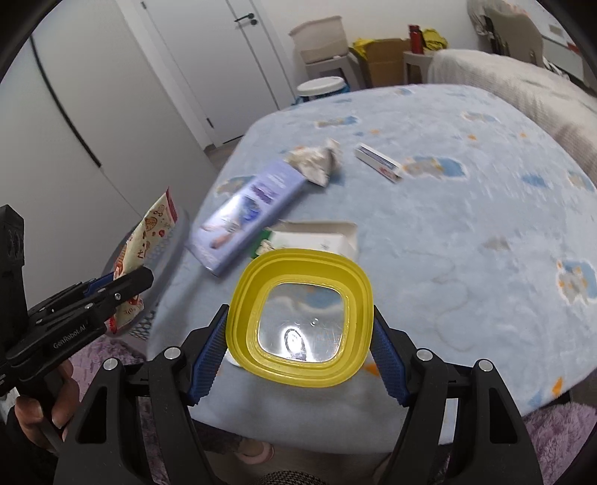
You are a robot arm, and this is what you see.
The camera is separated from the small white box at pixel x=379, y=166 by 25.7 centimeters.
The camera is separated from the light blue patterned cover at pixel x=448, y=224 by 18.7 centimeters.
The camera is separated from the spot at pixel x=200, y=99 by 154.3 centimeters.
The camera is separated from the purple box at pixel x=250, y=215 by 23.6 centimeters.
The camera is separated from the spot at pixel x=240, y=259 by 24.9 centimeters.
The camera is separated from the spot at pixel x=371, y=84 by 116.3 centimeters.
